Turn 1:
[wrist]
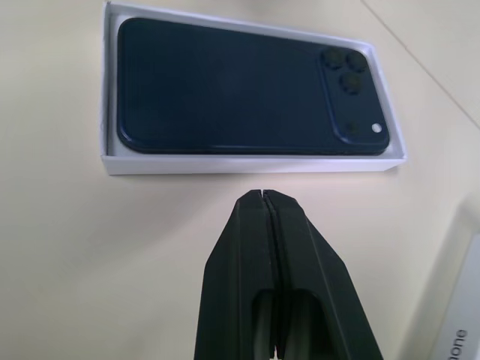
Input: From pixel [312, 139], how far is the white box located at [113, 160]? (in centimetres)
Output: 11.0 cm
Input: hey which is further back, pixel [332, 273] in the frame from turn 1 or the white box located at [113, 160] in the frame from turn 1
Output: the white box located at [113, 160] in the frame from turn 1
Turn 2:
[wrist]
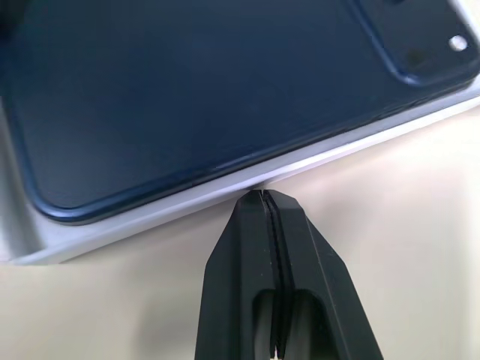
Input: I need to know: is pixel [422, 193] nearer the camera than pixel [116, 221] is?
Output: nope
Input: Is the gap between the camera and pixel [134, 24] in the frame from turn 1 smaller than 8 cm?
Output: nope
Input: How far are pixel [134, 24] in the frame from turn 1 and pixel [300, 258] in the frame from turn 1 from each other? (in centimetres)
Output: 15.7 cm
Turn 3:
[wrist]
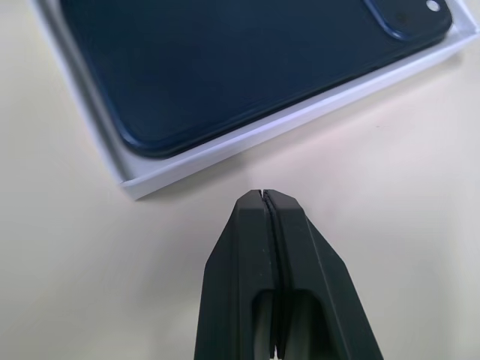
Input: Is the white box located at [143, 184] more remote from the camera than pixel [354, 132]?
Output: nope
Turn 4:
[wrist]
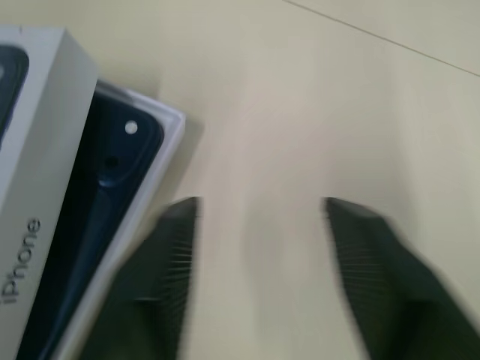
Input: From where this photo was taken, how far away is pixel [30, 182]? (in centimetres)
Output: 10.3 cm
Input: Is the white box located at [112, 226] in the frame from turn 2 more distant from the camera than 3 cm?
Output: yep
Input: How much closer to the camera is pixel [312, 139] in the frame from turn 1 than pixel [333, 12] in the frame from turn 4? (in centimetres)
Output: 4.3 cm
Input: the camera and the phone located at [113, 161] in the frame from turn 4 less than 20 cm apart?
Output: yep
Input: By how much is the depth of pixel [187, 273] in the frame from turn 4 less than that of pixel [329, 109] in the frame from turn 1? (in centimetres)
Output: 10.8 cm
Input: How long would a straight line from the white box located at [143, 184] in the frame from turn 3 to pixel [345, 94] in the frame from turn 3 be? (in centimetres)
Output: 9.1 cm
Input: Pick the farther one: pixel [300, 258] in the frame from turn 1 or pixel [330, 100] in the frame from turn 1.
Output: pixel [330, 100] in the frame from turn 1
